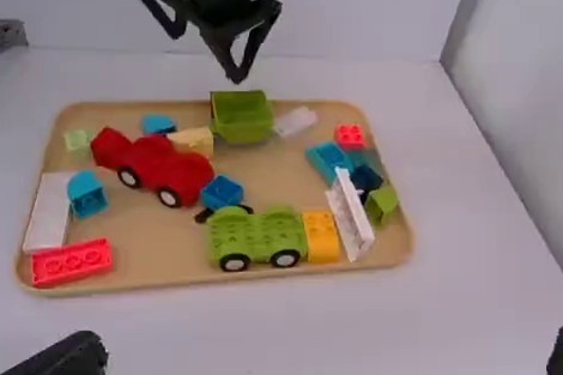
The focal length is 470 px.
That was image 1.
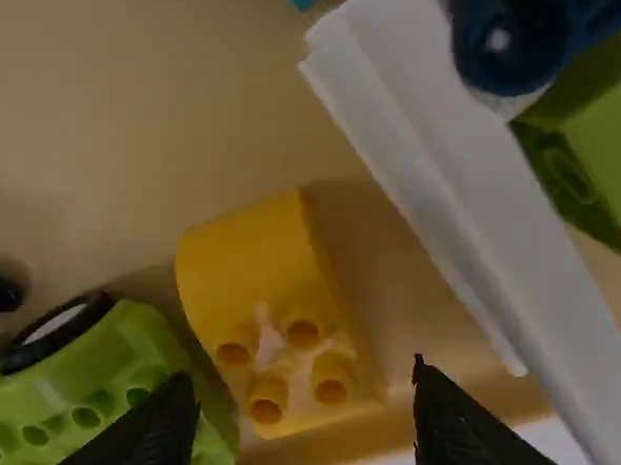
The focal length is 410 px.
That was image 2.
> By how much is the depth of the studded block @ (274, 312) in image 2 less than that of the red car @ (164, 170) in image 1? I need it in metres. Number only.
0.392
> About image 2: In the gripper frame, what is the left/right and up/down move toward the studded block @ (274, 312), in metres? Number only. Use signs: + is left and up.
0.007, 0.019
